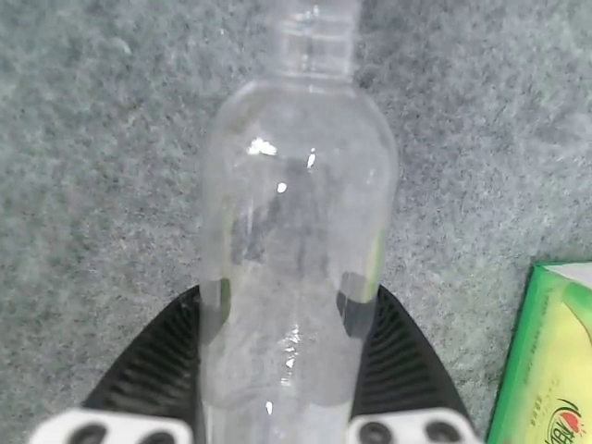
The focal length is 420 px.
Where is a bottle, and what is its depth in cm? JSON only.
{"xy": [301, 162], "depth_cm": 14.9}
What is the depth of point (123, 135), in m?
0.14
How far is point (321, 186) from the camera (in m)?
0.15
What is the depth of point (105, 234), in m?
0.15
